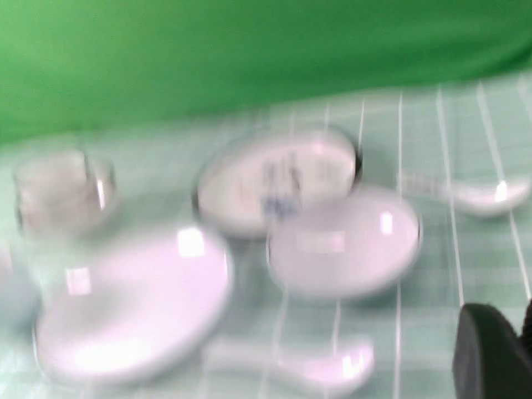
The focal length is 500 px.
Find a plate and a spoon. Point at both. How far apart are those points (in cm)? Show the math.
Plate: pixel (343, 247), depth ~ 43.7 cm
Spoon: pixel (485, 201), depth ~ 44.2 cm
Difference across the image ~ 13.1 cm
Depth difference = 44.2 - 43.7 = 0.5 cm
Straight-line distance = sqrt(difference across the image**2 + depth difference**2) = sqrt(13.1**2 + 0.5**2) = 13.1 cm
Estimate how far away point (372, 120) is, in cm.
57.9
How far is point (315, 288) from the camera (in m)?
0.41
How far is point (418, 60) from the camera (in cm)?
64.8
